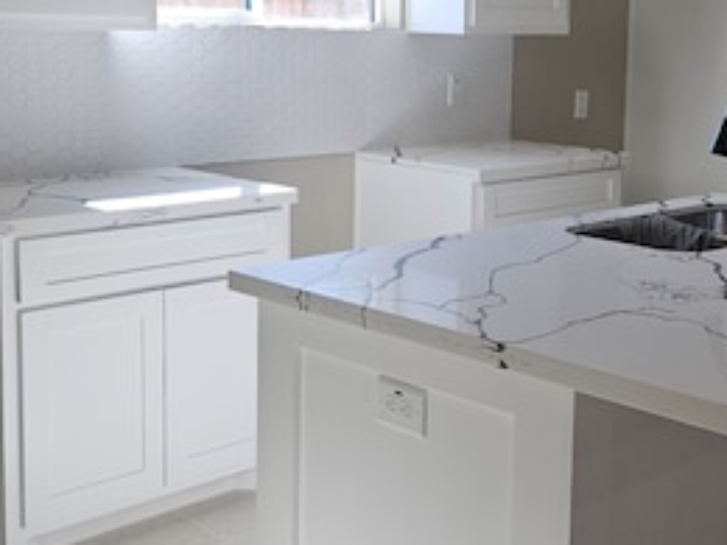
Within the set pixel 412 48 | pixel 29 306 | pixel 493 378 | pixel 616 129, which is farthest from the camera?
pixel 616 129

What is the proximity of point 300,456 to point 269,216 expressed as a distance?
1.28 m

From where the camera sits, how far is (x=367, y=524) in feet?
7.10

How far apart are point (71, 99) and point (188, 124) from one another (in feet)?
1.34

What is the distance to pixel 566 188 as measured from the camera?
14.0ft

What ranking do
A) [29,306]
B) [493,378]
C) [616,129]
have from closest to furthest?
[493,378] < [29,306] < [616,129]

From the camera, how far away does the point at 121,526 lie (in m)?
3.37

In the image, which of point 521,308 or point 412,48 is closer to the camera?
point 521,308

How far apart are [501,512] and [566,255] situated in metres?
0.67

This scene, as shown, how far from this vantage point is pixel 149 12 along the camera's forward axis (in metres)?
3.43

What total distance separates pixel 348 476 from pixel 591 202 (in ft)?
7.97

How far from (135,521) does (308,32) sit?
1705mm

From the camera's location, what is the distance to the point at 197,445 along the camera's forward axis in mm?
3419

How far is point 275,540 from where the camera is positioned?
236cm

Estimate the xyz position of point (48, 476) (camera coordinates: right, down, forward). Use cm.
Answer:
(-77, 50, 313)

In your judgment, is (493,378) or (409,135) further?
(409,135)

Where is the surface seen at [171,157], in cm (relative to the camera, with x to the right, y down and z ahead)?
(-60, -37, 388)

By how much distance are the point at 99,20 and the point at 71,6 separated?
9 cm

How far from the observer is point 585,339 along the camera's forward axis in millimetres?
1765

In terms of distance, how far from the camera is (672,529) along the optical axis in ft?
6.54

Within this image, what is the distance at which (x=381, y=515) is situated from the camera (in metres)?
2.13

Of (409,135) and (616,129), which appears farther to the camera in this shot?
(616,129)

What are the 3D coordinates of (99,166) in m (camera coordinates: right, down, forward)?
(-0.79, -0.32, 3.70)
